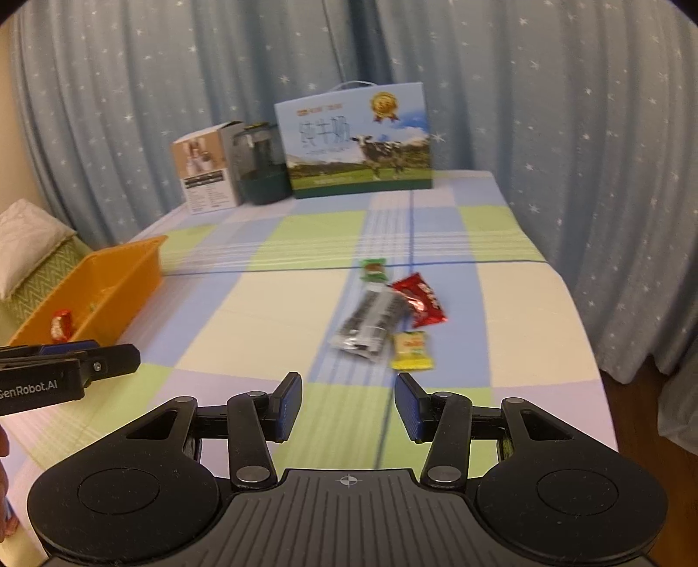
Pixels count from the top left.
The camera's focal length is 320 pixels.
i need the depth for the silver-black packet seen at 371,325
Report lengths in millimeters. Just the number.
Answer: 269
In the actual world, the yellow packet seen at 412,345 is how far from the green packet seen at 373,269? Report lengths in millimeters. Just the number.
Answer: 123
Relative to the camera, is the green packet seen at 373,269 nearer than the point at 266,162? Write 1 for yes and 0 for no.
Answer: 1
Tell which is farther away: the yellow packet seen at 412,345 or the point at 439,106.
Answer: point at 439,106
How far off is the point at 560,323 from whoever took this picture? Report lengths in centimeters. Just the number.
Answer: 25.5
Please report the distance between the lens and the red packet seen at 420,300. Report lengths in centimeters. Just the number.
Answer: 28.8
